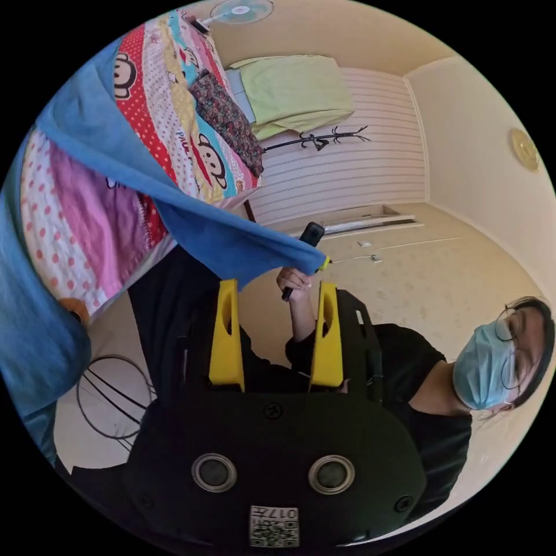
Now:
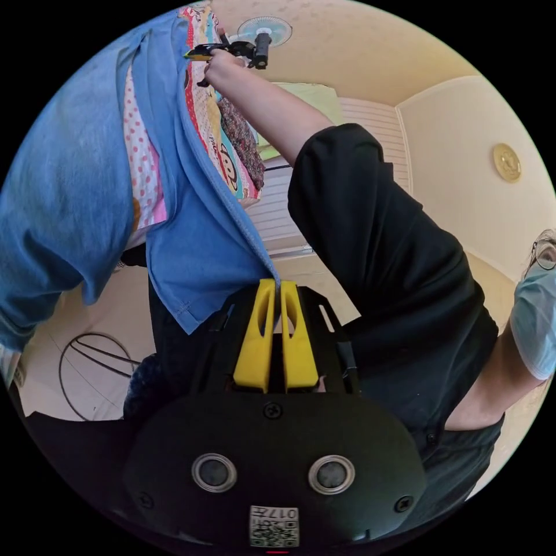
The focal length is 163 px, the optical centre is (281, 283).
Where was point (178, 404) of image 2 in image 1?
on the gripper
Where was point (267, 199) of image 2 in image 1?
[272, 180]
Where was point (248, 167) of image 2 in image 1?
[241, 153]
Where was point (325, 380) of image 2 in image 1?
on the gripper
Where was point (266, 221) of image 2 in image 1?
[273, 204]
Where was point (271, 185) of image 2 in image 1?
[277, 163]
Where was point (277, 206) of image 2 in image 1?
[284, 187]
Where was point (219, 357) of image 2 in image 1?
on the gripper
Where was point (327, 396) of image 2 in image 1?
on the gripper
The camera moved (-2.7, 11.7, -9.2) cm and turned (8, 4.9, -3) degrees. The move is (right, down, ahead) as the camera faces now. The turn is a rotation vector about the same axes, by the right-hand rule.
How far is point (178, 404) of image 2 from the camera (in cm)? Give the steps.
Match in image 1: it moves with the camera, so can't triangulate
Estimated depth: about 4.4 cm
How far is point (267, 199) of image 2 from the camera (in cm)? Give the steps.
Match in image 1: (272, 180)
Lens distortion: too large to triangulate
Estimated depth: about 217.7 cm
